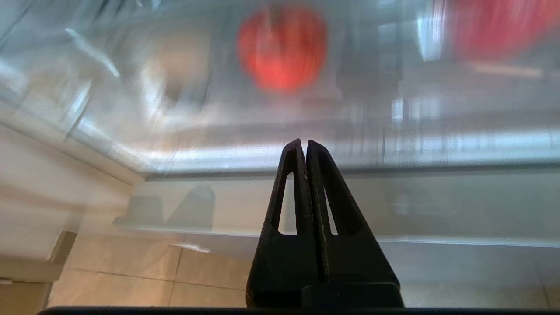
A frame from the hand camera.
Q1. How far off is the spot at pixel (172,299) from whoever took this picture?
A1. Roughly 107.4 centimetres.

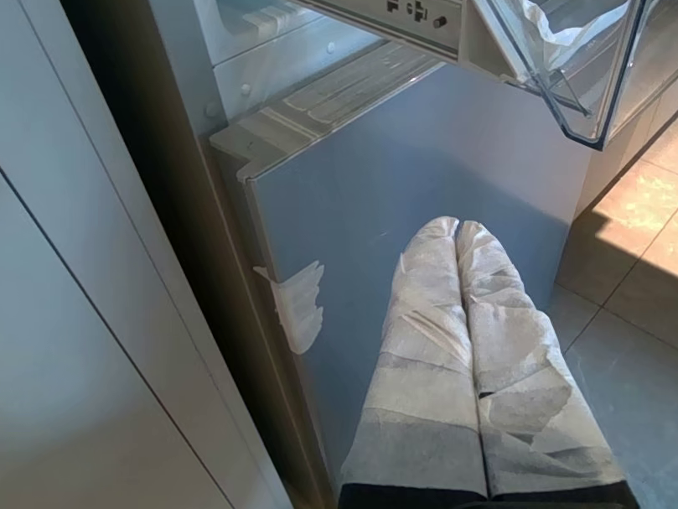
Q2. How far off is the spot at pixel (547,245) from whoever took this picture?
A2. Roughly 89.6 centimetres.

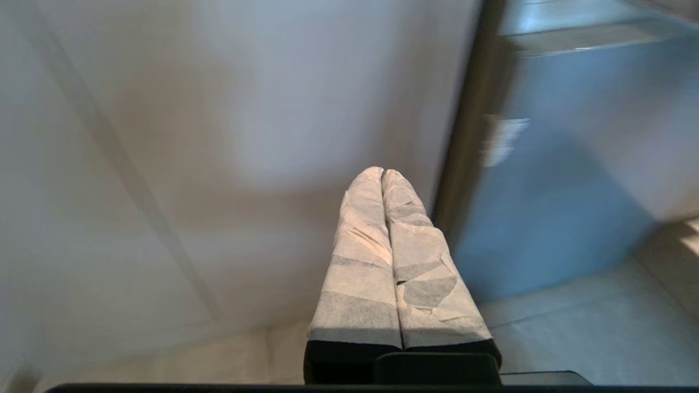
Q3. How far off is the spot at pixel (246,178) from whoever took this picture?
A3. Roughly 58.7 centimetres.

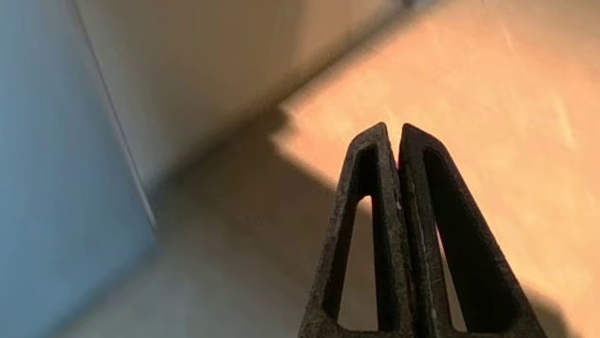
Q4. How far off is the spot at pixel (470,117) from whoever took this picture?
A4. Roughly 139.1 centimetres.

